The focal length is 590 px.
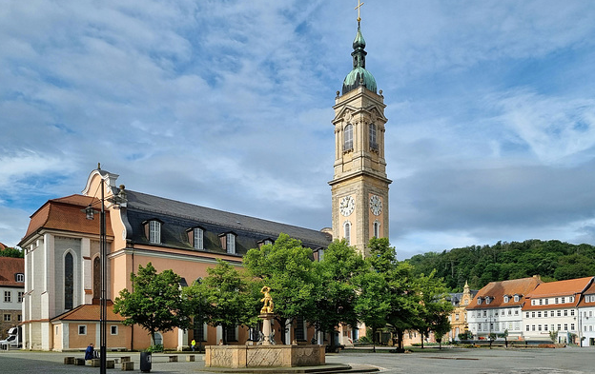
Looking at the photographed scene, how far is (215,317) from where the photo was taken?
48884 mm

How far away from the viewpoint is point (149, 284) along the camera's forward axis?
47615 millimetres

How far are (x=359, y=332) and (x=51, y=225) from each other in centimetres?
3932

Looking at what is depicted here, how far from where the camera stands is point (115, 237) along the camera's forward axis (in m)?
56.9

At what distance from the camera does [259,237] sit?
70.2 meters

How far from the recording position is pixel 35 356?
41517 millimetres

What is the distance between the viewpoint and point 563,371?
28145mm

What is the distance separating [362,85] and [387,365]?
47018 mm

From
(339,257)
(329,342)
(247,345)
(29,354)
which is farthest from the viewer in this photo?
(329,342)

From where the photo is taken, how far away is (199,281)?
59.0 meters

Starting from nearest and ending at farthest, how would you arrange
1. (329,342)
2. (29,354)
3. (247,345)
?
(247,345), (29,354), (329,342)

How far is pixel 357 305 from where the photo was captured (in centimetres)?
5138

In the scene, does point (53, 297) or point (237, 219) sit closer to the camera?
point (53, 297)

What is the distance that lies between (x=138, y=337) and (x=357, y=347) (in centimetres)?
2580

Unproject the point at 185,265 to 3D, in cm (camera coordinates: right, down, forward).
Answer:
(-1120, 782, 5924)

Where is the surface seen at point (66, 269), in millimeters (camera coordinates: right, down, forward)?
(-20967, 7522, 53769)

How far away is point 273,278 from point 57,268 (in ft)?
64.5

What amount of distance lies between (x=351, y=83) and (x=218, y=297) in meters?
38.3

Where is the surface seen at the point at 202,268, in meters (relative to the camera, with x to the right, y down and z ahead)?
(-9.69, 8.38, 60.55)

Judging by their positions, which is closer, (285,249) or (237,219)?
(285,249)

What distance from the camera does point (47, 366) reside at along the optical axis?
3035cm

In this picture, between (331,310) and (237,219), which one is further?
(237,219)

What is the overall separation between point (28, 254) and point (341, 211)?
1419 inches
